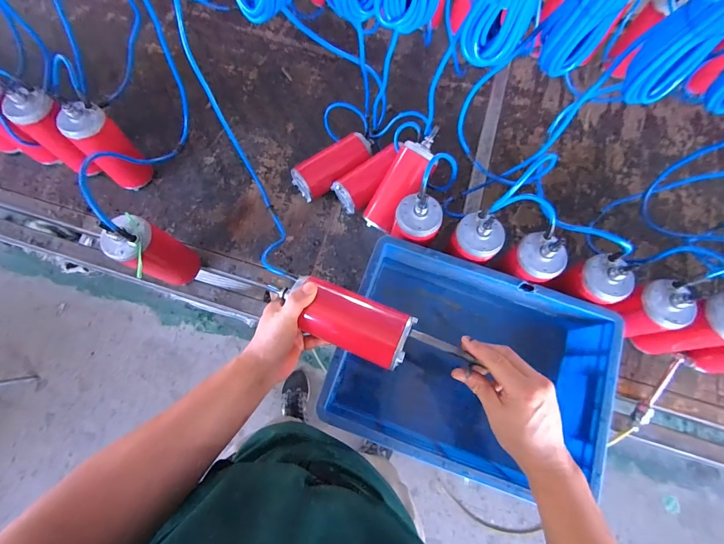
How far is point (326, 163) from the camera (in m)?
0.690
